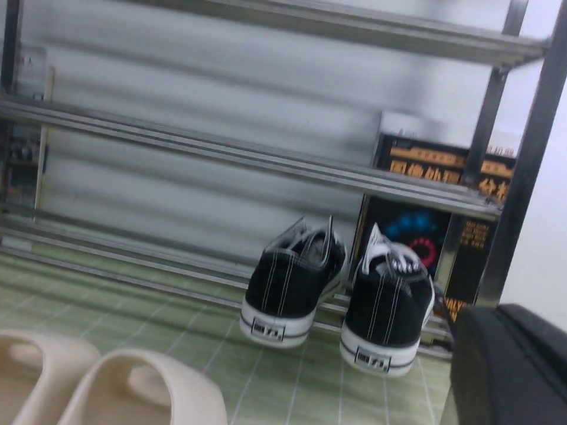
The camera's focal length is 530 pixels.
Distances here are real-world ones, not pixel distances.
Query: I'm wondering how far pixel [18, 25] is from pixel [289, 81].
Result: Estimated: 38.4 cm.
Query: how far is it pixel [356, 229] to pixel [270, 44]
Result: approx 27.8 cm
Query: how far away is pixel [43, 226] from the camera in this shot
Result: That's 73.3 cm.
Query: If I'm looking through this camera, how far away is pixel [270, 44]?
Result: Roughly 73.4 cm from the viewpoint.
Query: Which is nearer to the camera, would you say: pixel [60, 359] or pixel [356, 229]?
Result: It's pixel [60, 359].
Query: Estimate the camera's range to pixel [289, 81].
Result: 74.0 cm from the camera.
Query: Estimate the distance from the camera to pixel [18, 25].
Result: Looks like 73.8 cm.
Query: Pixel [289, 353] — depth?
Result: Estimated at 64.5 cm.
